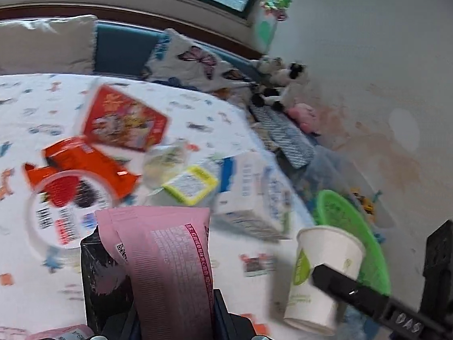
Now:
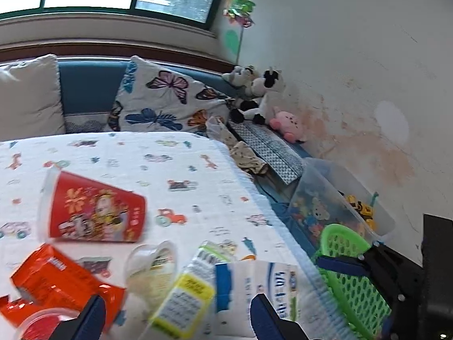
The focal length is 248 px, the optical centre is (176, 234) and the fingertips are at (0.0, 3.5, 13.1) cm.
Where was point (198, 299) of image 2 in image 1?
[204, 183]
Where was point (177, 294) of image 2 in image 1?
[186, 176]
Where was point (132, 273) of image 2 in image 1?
[149, 159]
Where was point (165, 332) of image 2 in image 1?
[172, 196]
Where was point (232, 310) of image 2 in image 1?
[232, 191]
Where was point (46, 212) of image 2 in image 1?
[80, 118]
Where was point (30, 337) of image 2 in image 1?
[51, 191]
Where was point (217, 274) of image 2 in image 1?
[222, 167]
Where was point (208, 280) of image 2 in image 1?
[214, 174]
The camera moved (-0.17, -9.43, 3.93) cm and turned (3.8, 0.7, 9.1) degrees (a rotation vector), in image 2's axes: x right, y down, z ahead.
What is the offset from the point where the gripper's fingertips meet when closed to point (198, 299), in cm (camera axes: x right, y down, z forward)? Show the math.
Same point in image 1: (204, 183)
Lens distortion: small
Corrected for the turn = (204, 183) rotated by (-3.8, -0.7, -9.1) degrees = (194, 196)
Disparity in y = 196 − 299 = -103 px
Pixels from centre = 196 − 234 = -38 px
Depth = (focal length × move down − pixels from centre × move ahead) / disparity = (248 × (-9.43) − (-38) × 3.93) / (-103) = (-2338.64 − (-149.34)) / (-103) = -2189.3 / (-103) = 21.3 cm
Right of the camera ≈ 2.0 cm
Down from the camera ≈ 5.7 cm
From the fingertips = (right, down, depth) − fingertips = (2.0, 5.7, 21.3) − (0.0, 3.5, 13.1) = (2.0, 2.2, 8.2) cm
Would the fingertips close on that exact spot? no
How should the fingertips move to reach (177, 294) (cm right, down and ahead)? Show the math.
Same point in image 1: (186, 176)
Lens distortion: small
Corrected for the turn = (186, 176) rotated by (-3.8, -0.7, -9.1) degrees = (175, 192)
Disparity in y = 192 − 294 = -102 px
Pixels from centre = 192 − 234 = -42 px
Depth = (focal length × move down − pixels from centre × move ahead) / disparity = (248 × (-9.43) − (-42) × 3.93) / (-102) = (-2338.64 − (-165.06)) / (-102) = -2173.58 / (-102) = 21.3 cm
Right of the camera = (x − centre x) × depth / focal length = (177 − 176) × 21.3 / 248 = 0.1 cm
Down from the camera = (y − centre y) × depth / focal length = (294 − 234) × 21.3 / 248 = 5.2 cm
From the fingertips = (right, down, depth) − fingertips = (0.1, 5.2, 21.3) − (0.0, 3.5, 13.1) = (0.1, 1.7, 8.2) cm
Would the fingertips close on that exact spot? no
